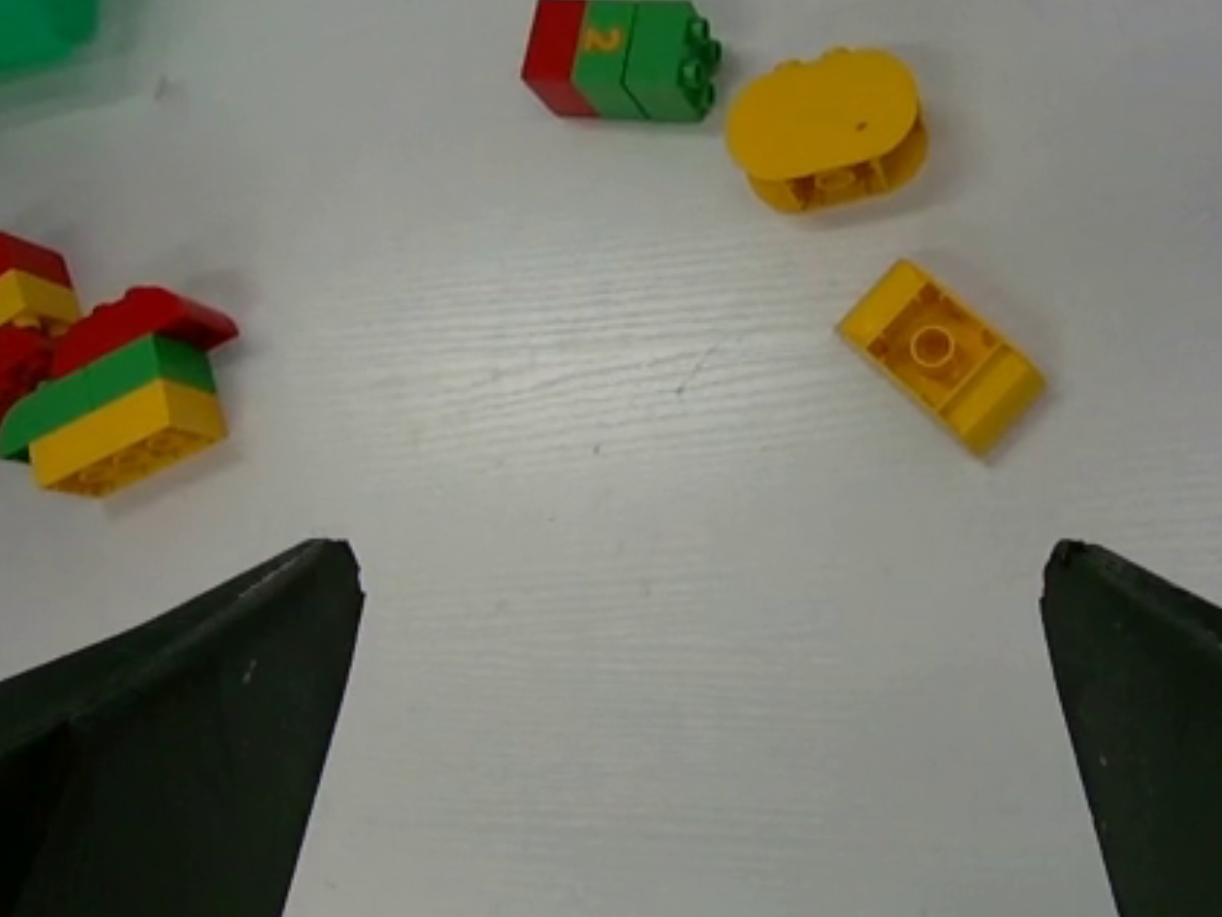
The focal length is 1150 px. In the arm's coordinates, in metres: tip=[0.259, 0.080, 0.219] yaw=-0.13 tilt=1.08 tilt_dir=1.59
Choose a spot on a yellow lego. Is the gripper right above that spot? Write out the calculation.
Yellow lego: pixel (947, 359)
Spot straight below the gripper: (903, 613)
Error right in the image ≈ 0.018 m
Error up in the image ≈ 0.075 m
Image right, in the arm's axes = (cos(yaw), sin(yaw)) = (cos(-0.13), sin(-0.13)) = (0.992, -0.130)
Image up, in the arm's axes = (-sin(yaw), cos(yaw)) = (0.130, 0.992)
Move = error right × image right + error up × image up = 0.018 × (0.992, -0.130) + 0.075 × (0.130, 0.992) = (0.028, 0.072) m
New position = tip + move = (0.259, 0.080) + (0.028, 0.072) = (0.287, 0.152) m
Distance to move = √(0.028² + 0.072²) = 0.077 m
Lined up (within 0.02 m)? 0.077 ≥ 0.02, so no
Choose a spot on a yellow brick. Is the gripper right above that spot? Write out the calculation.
Yellow brick: pixel (27, 301)
Spot straight below the gripper: (903, 613)
Error right in the image ≈ -0.335 m
Error up in the image ≈ 0.125 m
Image right, in the arm's axes = (cos(yaw), sin(yaw)) = (cos(-0.13), sin(-0.13)) = (0.992, -0.130)
Image up, in the arm's axes = (-sin(yaw), cos(yaw)) = (0.130, 0.992)
Move = error right × image right + error up × image up = -0.335 × (0.992, -0.130) + 0.125 × (0.130, 0.992) = (-0.316, 0.168) m
New position = tip + move = (0.259, 0.080) + (-0.316, 0.168) = (-0.057, 0.248) m
Distance to move = √((-0.316)² + 0.168²) = 0.358 m
Lined up (within 0.02 m)? 0.358 ≥ 0.02, so no
